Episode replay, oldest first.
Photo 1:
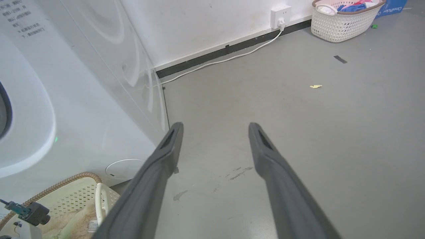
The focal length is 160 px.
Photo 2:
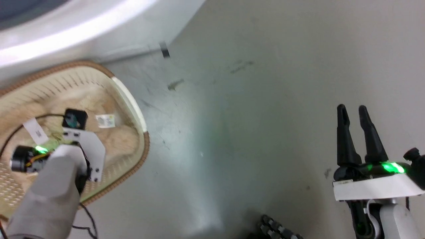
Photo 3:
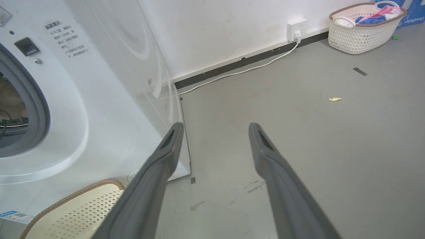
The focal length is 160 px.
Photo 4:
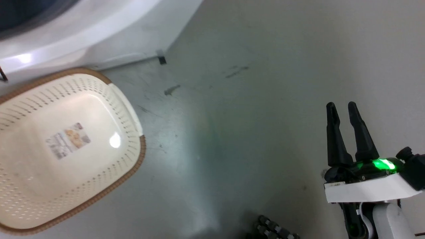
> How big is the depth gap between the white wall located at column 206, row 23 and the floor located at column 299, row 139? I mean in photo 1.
It's 0.253 m farther away.
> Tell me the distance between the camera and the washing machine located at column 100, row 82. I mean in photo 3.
0.277 m, roughly.
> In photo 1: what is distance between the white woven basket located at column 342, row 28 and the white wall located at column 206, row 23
approx 0.643 m
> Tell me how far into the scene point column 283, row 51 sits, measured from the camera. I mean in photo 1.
Approximately 0.861 m.
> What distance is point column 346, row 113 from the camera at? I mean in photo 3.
Point column 346, row 113 sits about 0.616 m away.
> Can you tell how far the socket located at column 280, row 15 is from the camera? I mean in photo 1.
Somewhere near 0.840 m.
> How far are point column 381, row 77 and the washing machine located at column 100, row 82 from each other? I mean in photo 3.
It comes to 1.011 m.
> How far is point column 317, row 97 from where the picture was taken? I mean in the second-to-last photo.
0.696 m or so.
